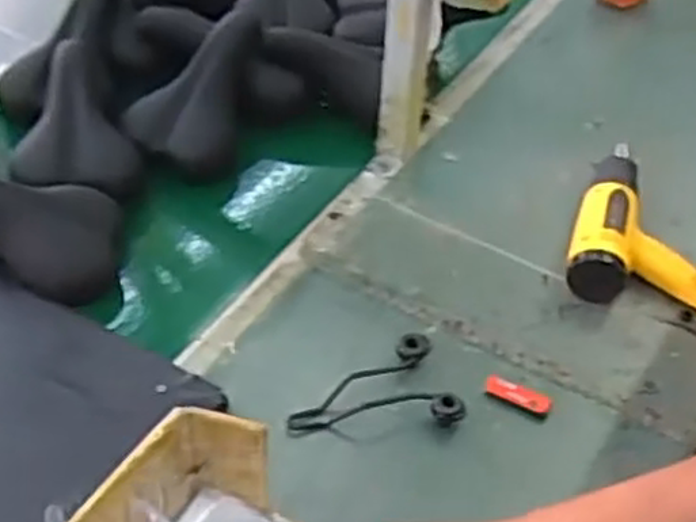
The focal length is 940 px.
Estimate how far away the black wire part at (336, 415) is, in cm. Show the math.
Edge pixels: (285, 421), (466, 411)
Real size parallel to the image plane ~ 19.6 cm
Size in the image = sqrt((466 - 285)**2 + (421 - 411)**2) = 181 px
Distance from the camera = focal length * real size / size in the image = 940 * 19.6 / 181 = 101.8 cm
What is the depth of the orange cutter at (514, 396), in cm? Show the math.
Edge pixels: (485, 381), (550, 411)
Real size parallel to the image plane ~ 7.8 cm
Size in the image = sqrt((550 - 485)**2 + (411 - 381)**2) = 72 px
Distance from the camera = focal length * real size / size in the image = 940 * 7.8 / 72 = 101.8 cm
